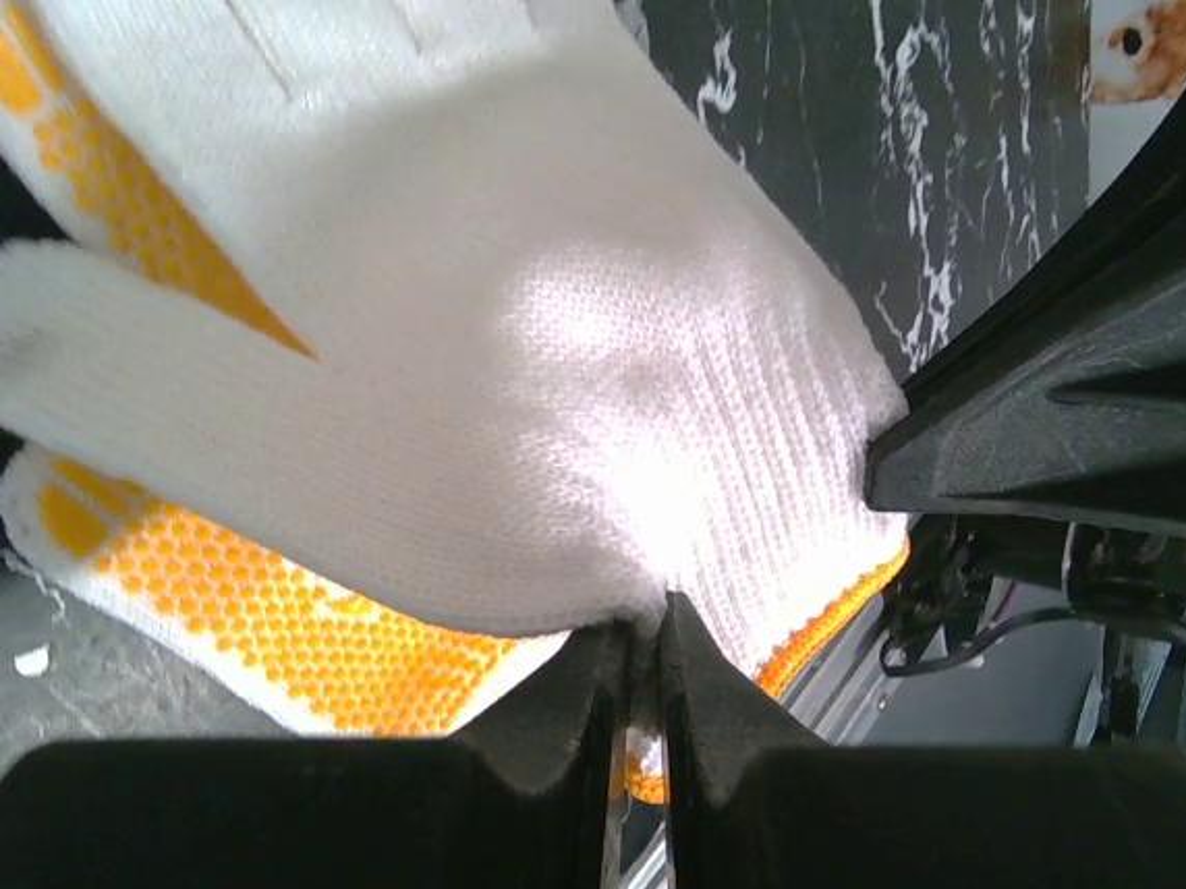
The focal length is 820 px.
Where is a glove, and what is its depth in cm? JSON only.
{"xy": [531, 382], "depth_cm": 12.5}
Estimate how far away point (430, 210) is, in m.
0.141
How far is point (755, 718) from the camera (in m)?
0.087
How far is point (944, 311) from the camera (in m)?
0.419
